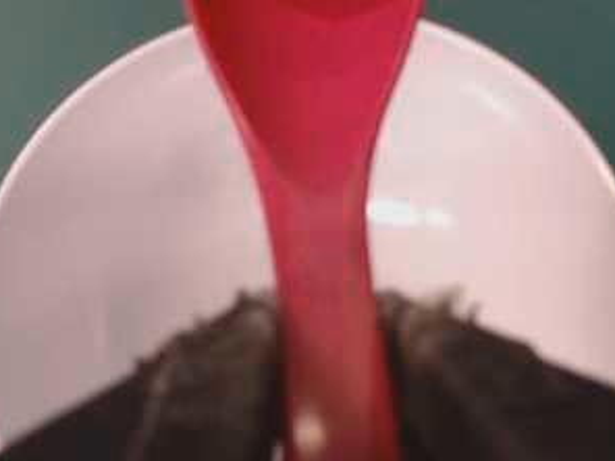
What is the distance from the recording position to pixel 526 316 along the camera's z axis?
1.104 feet

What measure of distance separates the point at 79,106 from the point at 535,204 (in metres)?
0.114

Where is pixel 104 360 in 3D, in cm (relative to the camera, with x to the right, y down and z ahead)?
(-5.2, 3.3, 34.3)

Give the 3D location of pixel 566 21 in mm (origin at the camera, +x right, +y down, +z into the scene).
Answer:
(77, -62, 411)

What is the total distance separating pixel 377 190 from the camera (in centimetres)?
36.7

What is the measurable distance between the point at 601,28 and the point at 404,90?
9.1cm

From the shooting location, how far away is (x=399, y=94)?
1.150 ft

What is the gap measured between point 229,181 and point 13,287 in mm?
74

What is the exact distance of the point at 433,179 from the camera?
14.14 inches

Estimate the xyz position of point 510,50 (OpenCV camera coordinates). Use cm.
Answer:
(6.0, -5.3, 40.7)

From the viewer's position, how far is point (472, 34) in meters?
0.410

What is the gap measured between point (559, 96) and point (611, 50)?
0.073ft

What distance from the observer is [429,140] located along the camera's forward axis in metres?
0.355

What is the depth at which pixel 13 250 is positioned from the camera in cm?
31.8

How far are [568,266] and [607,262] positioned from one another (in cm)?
1.5

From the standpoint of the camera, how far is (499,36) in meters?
0.409

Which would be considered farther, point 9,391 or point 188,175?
point 188,175

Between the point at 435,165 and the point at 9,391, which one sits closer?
the point at 9,391

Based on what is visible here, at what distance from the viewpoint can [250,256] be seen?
14.51 inches

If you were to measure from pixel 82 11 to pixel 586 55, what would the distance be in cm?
15.3
